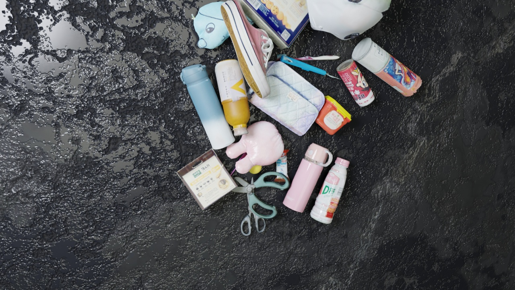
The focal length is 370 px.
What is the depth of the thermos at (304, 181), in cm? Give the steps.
Opposite edges: (323, 147), (292, 209)
Real size parallel to the image plane ~ 20.1 cm
Size in pixels = sqrt((323 - 292)**2 + (209 - 147)**2) = 69 px
Depth = focal length * real size / size in pixels = 370 * 20.1 / 69 = 107.8 cm
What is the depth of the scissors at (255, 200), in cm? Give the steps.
Opposite edges: (234, 188), (287, 188)
Real size parallel to the image plane ~ 15.1 cm
Size in pixels = 287 - 234 = 53 px
Depth = focal length * real size / size in pixels = 370 * 15.1 / 53 = 105.4 cm
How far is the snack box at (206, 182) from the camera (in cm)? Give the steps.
Opposite edges: (194, 159), (221, 197)
Real size parallel to the image plane ~ 12.4 cm
Size in pixels = sqrt((221 - 194)**2 + (197 - 159)**2) = 47 px
Depth = focal length * real size / size in pixels = 370 * 12.4 / 47 = 97.6 cm
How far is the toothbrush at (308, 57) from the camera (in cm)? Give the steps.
Opposite edges: (277, 57), (339, 58)
Real size parallel to the image plane ~ 17.1 cm
Size in pixels = sqrt((339 - 277)**2 + (58 - 57)**2) = 62 px
Depth = focal length * real size / size in pixels = 370 * 17.1 / 62 = 102.0 cm
